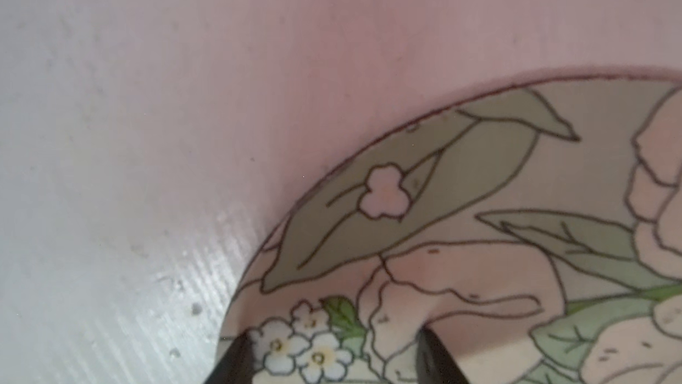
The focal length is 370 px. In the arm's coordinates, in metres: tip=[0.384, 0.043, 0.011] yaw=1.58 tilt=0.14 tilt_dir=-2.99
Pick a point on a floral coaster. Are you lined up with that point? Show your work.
Floral coaster: at (627, 241)
Spot straight below the gripper: (340, 349)
Offset right in the image ≈ 0.065 m
Offset up in the image ≈ 0.031 m
Image right, in the arm's axes = (cos(yaw), sin(yaw)) = (cos(1.58), sin(1.58)) = (-0.009, 1.000)
Image up, in the arm's axes = (-sin(yaw), cos(yaw)) = (-1.000, -0.009)
Move = offset right * image right + offset up * image up = 0.065 * (-0.009, 1.000) + 0.031 * (-1.000, -0.009) = (-0.032, 0.065) m
Target = tip + move = (0.384, 0.043) + (-0.032, 0.065) = (0.352, 0.108) m
Length of the move = sqrt((-0.032)^2 + 0.065^2) = 0.072 m
Lined up (within 0.02 m)? 0.072 >= 0.02, so no
